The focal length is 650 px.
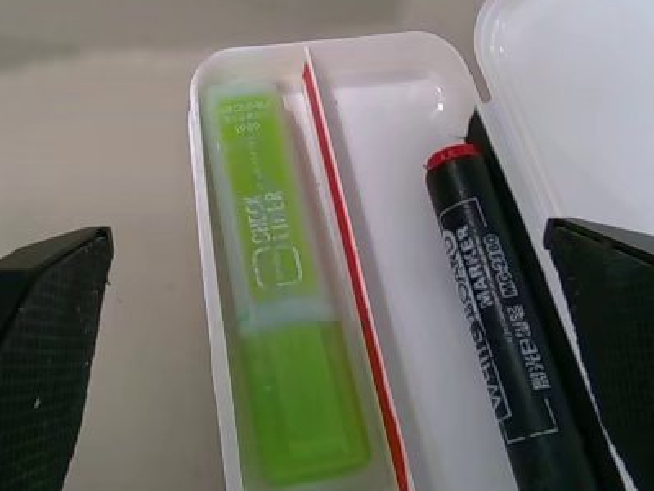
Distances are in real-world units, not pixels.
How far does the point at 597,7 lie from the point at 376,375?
10.7 centimetres

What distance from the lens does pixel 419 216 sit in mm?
184

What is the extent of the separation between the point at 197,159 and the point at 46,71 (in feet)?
0.217

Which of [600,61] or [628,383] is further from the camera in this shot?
[600,61]

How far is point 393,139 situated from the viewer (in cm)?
19.3

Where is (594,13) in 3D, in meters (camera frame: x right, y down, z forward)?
(0.067, -0.059, 0.162)

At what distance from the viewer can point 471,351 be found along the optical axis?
17.1 centimetres

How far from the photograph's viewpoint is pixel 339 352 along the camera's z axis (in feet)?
0.506

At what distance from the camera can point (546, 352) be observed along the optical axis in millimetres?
154

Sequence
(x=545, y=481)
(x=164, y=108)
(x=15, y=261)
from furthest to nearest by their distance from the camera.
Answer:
1. (x=164, y=108)
2. (x=545, y=481)
3. (x=15, y=261)

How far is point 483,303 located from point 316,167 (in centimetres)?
5.7

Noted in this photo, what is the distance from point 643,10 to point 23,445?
0.515 ft

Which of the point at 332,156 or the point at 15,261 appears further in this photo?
the point at 332,156

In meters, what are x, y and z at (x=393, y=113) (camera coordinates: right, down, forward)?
(0.020, -0.040, 0.197)

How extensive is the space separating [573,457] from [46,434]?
0.113 m

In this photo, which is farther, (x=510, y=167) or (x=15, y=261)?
(x=510, y=167)

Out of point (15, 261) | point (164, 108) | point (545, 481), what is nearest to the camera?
point (15, 261)

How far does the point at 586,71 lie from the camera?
164mm

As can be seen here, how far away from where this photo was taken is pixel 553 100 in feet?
0.562

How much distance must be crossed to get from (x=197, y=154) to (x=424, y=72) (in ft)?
0.251

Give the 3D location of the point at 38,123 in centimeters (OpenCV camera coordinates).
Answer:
(-8.8, -3.7, 18.7)

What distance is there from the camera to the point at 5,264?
0.248 feet

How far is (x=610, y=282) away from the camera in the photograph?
8.9 centimetres
